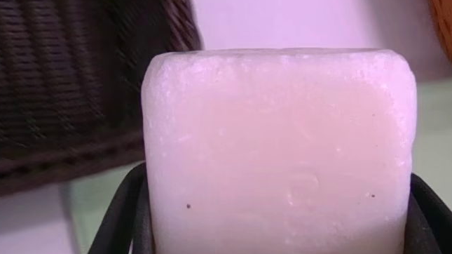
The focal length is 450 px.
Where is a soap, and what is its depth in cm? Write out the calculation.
Position in the image: (280, 216)
Opposite edges: (152, 219), (406, 216)
Size in pixels = √((406 − 152)² + (219 − 216)²) = 254 px
Actual size ≈ 6.4 cm
Depth = focal length × actual size / size in pixels = 450 × 6.4 / 254 = 11.3 cm
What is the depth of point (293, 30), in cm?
37.1
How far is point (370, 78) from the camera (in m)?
0.102
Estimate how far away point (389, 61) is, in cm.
10.3
